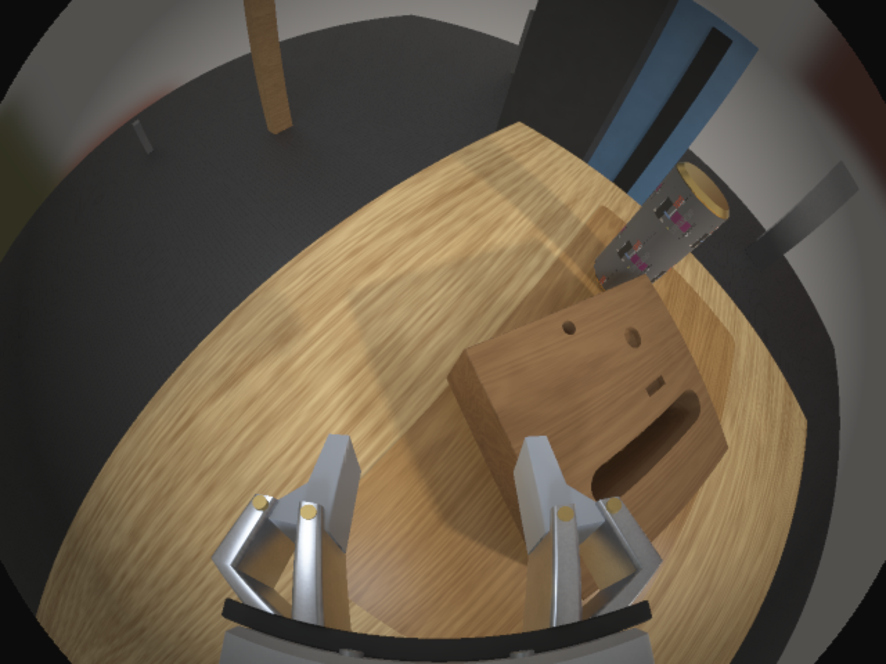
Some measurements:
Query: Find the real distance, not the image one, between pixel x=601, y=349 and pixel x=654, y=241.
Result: 4 inches
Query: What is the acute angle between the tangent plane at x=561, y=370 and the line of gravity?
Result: 90 degrees
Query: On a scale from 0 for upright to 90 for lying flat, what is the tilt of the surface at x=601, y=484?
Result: 0 degrees
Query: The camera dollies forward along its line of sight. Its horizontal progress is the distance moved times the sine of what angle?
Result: 24 degrees
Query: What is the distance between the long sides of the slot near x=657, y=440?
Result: 1 inch
